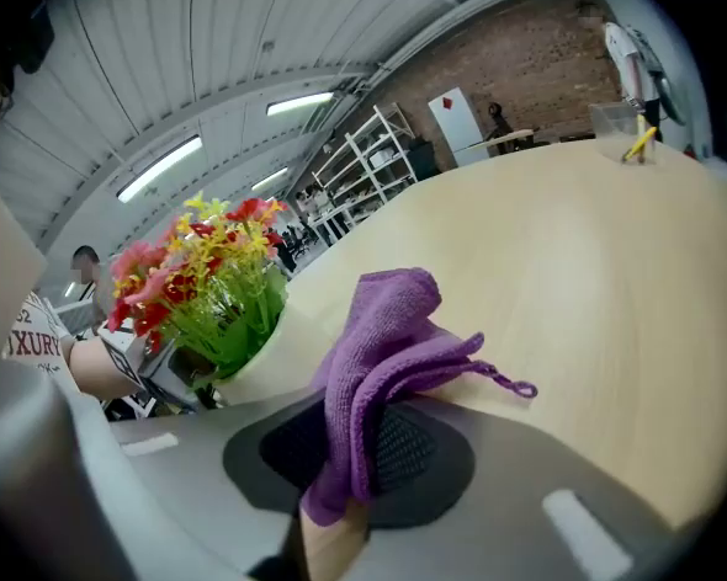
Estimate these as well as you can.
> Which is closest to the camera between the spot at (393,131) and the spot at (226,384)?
the spot at (226,384)
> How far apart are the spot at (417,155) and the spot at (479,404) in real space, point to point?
3.92 m
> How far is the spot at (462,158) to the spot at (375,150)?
1.98 m
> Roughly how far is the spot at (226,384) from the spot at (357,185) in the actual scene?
5.44 m
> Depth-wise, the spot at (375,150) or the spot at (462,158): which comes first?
the spot at (462,158)
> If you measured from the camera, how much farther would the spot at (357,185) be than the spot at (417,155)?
1.74 m
